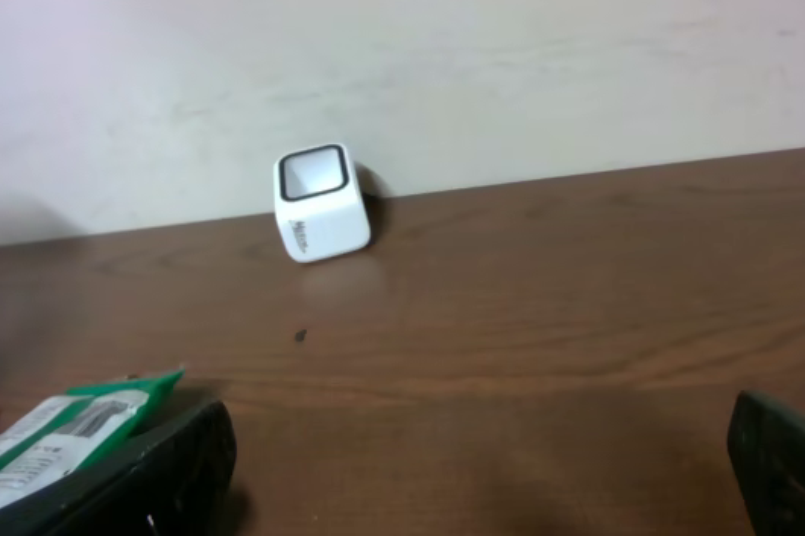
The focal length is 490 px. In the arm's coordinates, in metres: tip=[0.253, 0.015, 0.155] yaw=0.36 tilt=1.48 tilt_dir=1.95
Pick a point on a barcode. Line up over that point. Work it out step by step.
Barcode: pixel (90, 419)
Where the gripper would land: below the picture
Gap right in the picture ≈ -0.262 m
Gap up in the picture ≈ 0.147 m
Picture right, in the arm's axes = (cos(yaw), sin(yaw)) = (cos(0.36), sin(0.36)) = (0.936, 0.352)
Picture up, in the arm's axes = (-sin(yaw), cos(yaw)) = (-0.352, 0.936)
Move = gap right × picture right + gap up × picture up = -0.262 × (0.936, 0.352) + 0.147 × (-0.352, 0.936) = (-0.297, 0.045) m
New position = tip + move = (0.253, 0.015) + (-0.297, 0.045) = (-0.044, 0.060) m
Length of the move = √((-0.297)² + 0.045²) = 0.300 m
Lined up before the move (within 0.02 m)? 0.300 ≥ 0.02, so no
